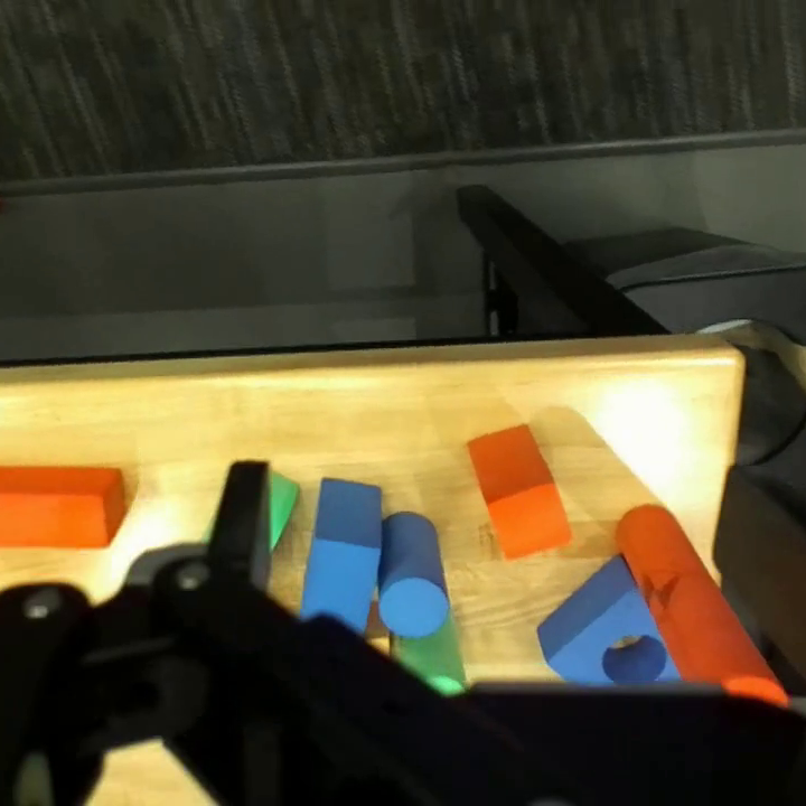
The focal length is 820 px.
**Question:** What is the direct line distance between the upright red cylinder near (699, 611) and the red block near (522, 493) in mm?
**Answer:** 102 mm

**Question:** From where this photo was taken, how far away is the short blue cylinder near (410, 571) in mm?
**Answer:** 441 mm

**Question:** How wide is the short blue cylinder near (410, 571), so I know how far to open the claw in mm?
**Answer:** 35 mm

